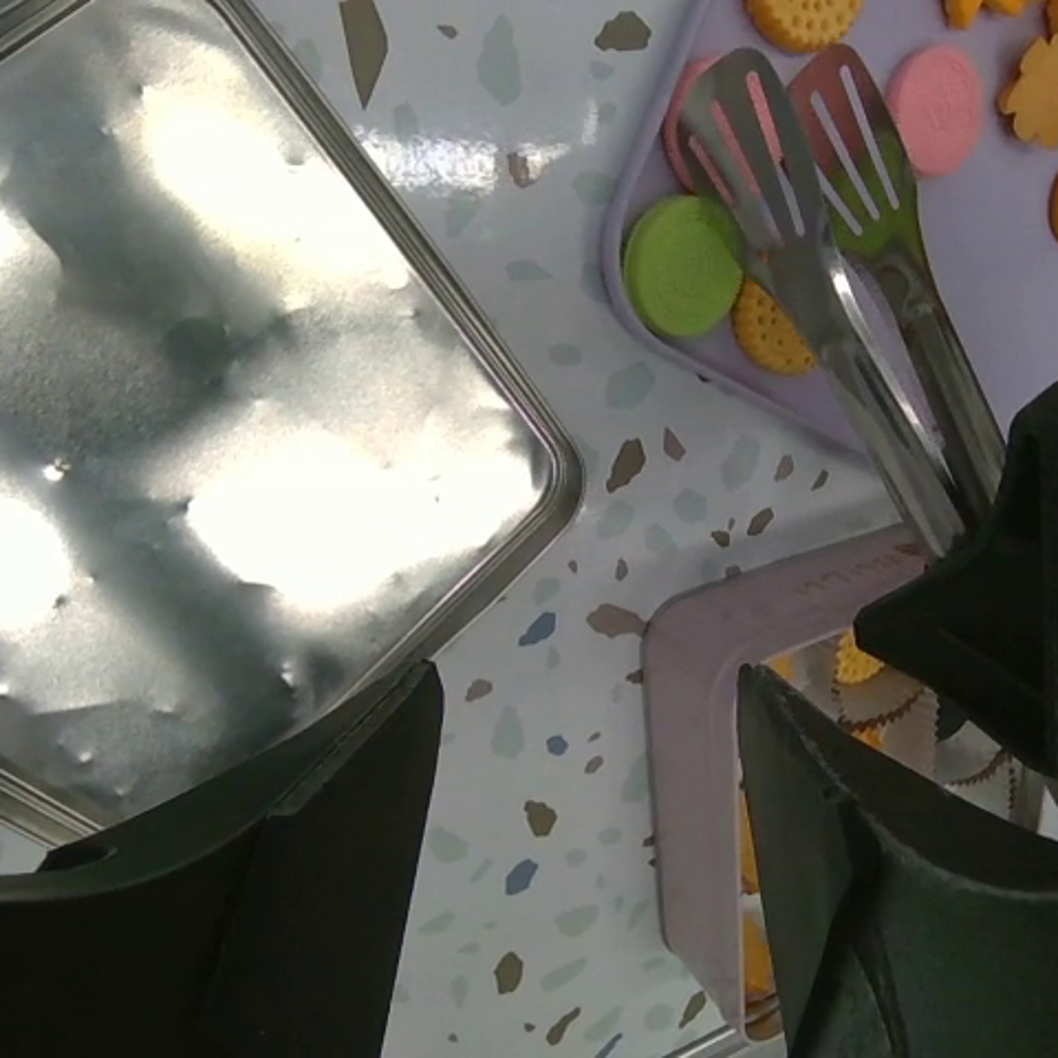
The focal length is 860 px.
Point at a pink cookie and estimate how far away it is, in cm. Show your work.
Pixel: (935, 93)
Opposite edges: (920, 53), (963, 165)
Size in the image = √((963 - 920)² + (165 - 53)²) = 120 px
Actual size ≈ 4.2 cm
Depth = focal length · actual size / size in the image = 860 · 4.2 / 120 = 30.1 cm
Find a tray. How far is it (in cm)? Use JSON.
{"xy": [1043, 314], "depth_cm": 38.3}
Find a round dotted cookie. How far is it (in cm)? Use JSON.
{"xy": [763, 331], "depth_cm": 29.6}
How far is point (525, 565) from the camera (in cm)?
29.0
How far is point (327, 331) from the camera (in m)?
0.238
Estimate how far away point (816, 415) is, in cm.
33.4
